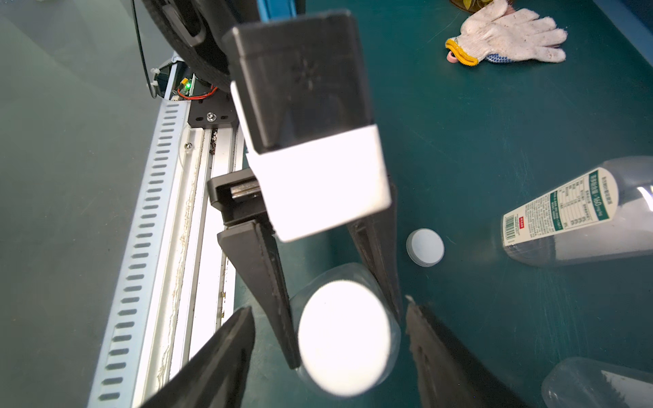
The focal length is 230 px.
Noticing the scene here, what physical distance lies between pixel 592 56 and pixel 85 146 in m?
0.858

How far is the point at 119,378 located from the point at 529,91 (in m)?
0.651

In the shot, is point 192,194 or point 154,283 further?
point 192,194

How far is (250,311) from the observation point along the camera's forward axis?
3.59 inches

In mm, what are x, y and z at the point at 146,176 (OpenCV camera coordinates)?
(-243, -19, 307)

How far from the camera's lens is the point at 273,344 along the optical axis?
0.778 ft

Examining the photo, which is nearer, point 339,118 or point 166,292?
point 339,118

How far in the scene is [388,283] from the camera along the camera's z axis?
13.2 cm

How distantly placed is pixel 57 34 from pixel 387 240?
65.8cm

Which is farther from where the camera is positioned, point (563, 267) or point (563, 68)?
point (563, 68)

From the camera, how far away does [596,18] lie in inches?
18.46

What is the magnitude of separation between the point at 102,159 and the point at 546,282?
1.919ft

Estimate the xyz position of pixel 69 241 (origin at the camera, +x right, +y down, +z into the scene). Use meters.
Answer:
(-0.306, 0.057, 0.271)

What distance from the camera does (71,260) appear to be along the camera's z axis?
0.264m

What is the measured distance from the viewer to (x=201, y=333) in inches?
9.43

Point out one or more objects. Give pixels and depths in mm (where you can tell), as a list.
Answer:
- round clear bottle (346, 339)
- aluminium rail (166, 198): 296 mm

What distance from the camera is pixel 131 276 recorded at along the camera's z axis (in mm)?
259

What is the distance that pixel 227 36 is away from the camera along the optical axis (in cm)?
5.4
